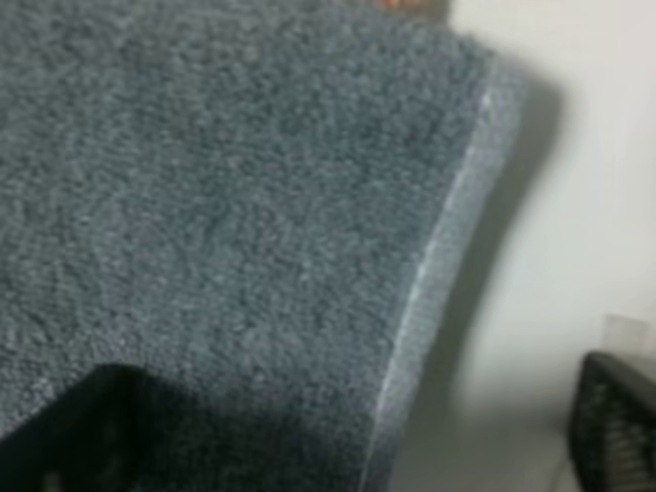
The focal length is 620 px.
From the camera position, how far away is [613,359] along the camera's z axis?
0.330 ft

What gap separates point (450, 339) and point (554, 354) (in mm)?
18

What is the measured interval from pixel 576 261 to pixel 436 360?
29mm

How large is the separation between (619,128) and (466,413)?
2.16 inches

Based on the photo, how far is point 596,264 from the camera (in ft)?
0.335

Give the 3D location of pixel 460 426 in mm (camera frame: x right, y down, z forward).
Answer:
(24, 33, 115)

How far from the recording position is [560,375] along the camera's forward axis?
0.110 meters

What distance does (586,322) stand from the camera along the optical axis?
10.6 centimetres

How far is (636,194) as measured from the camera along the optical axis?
9.7 centimetres

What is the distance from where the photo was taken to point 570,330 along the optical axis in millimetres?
107

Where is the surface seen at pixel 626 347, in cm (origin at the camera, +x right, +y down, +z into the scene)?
(5.0, 1.7, 10.7)

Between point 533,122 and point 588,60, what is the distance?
0.037 feet

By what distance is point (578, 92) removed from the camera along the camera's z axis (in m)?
0.095

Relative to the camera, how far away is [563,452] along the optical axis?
115 mm

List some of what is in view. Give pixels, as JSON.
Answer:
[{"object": "towel", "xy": [227, 205]}]
